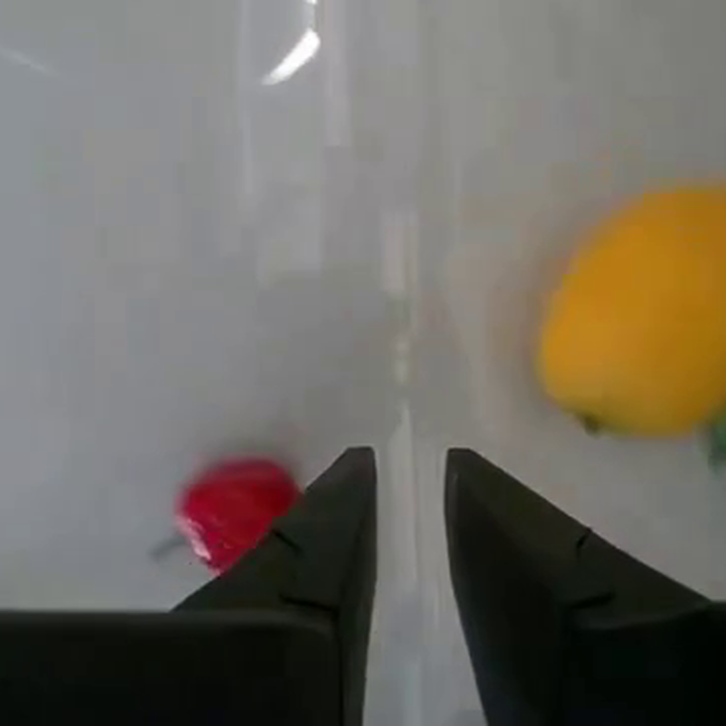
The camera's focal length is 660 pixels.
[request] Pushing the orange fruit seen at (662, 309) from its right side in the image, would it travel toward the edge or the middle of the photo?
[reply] the middle
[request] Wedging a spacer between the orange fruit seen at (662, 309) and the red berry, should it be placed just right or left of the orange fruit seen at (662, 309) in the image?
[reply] left
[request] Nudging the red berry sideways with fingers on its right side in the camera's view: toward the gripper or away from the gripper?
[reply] away from the gripper
